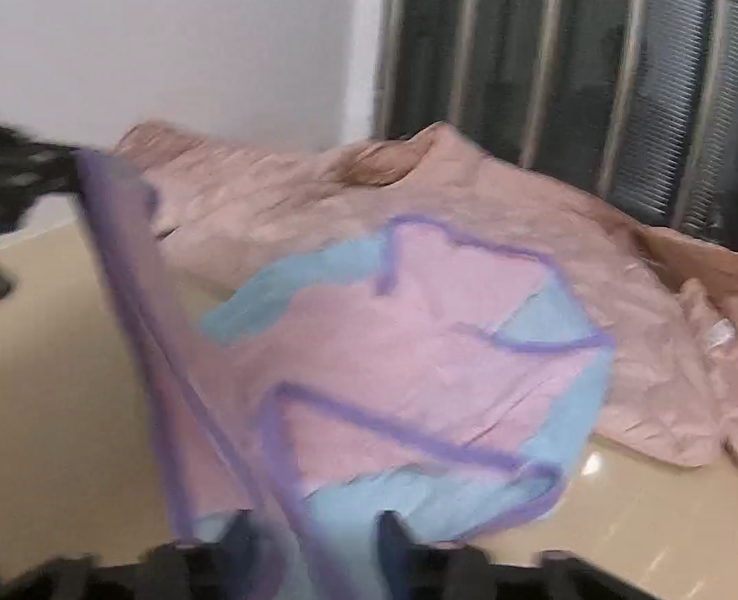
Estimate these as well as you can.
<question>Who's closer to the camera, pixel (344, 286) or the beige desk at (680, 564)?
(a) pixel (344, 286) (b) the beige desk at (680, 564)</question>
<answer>b</answer>
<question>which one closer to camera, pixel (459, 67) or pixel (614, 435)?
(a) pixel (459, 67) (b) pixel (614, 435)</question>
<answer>b</answer>
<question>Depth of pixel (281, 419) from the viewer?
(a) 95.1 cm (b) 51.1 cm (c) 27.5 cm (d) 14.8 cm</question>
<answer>c</answer>
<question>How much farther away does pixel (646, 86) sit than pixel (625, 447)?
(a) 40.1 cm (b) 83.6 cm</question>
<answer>a</answer>
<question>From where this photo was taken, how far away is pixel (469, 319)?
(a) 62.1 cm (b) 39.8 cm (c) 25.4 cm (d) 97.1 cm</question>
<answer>b</answer>
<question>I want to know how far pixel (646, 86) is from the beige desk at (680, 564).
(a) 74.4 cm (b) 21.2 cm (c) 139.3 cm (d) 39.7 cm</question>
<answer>a</answer>
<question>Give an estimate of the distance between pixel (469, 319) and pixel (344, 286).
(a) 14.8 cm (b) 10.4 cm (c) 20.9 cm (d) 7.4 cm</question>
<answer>b</answer>
